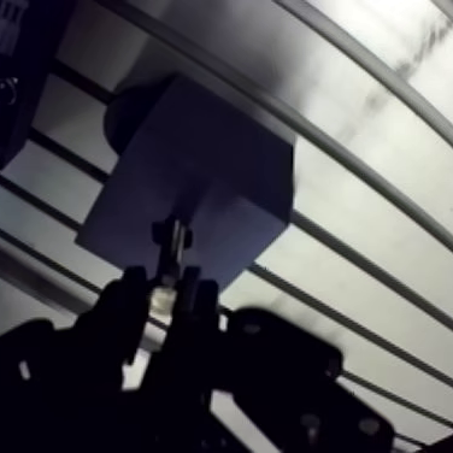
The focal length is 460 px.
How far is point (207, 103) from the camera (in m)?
0.220
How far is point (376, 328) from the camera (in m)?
0.331
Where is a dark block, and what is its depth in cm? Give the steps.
Pixel: (205, 165)
Endpoints: (118, 164), (292, 205)
Apparent size = sqrt((292 - 118)^2 + (205 - 164)^2) = 179 px
True size: about 7.7 cm
Depth = focal length * true size / apparent size = 460 * 7.7 / 179 = 19.8 cm
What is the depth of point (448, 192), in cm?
25.0
